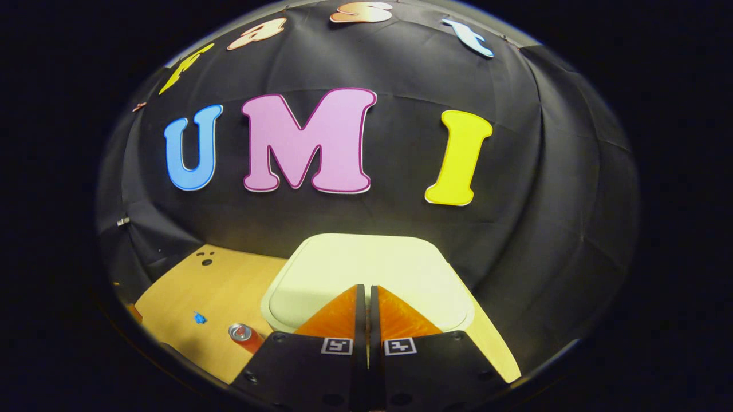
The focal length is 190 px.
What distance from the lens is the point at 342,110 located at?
0.36 m

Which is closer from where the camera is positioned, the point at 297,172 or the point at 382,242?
the point at 382,242

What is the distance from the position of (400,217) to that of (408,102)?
0.34 metres

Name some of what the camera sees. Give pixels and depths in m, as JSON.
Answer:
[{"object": "lid", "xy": [366, 269], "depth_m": 0.206}]

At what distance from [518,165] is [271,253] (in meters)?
0.92

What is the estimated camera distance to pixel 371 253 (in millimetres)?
245

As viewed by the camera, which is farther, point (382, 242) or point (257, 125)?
point (257, 125)

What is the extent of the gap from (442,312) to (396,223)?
384 millimetres

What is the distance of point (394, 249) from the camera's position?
257mm

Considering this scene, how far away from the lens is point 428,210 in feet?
1.60

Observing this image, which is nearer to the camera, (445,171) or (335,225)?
(445,171)

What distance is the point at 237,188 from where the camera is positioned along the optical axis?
444mm

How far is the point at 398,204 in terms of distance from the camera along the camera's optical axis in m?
0.48

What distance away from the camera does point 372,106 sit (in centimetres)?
36.2

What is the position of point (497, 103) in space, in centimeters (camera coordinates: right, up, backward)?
(38.0, 35.5, -34.0)

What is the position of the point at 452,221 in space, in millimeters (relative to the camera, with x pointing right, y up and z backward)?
(252, -36, -507)

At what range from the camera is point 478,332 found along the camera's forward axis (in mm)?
309

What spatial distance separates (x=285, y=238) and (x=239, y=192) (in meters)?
0.22
